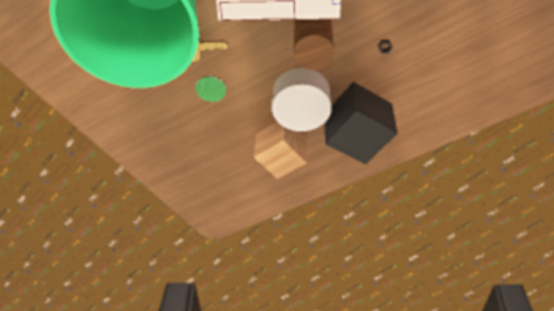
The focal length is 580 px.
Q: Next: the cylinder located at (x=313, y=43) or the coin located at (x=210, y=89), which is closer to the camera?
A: cylinder
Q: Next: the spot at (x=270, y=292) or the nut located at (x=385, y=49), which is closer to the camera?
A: nut located at (x=385, y=49)
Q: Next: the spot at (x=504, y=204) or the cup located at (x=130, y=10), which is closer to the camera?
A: cup located at (x=130, y=10)
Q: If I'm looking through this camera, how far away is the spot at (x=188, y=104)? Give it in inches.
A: 19
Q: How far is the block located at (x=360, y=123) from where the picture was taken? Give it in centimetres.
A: 44
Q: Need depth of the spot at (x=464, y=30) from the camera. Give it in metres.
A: 0.43
